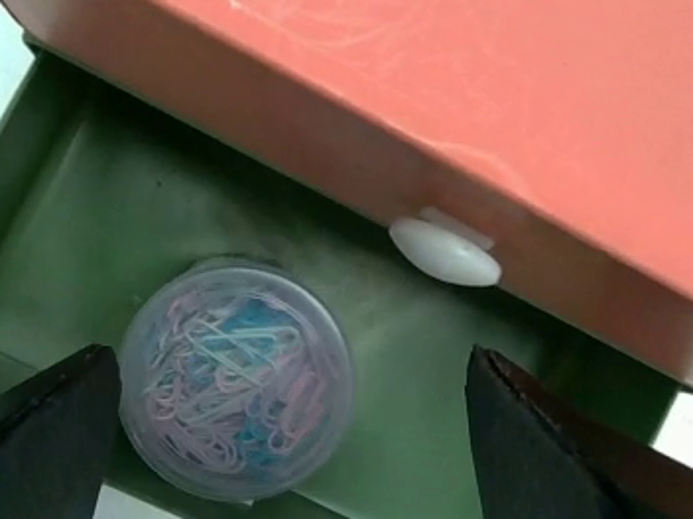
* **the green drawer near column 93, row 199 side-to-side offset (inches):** 2.6 left
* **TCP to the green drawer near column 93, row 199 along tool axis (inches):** 3.4
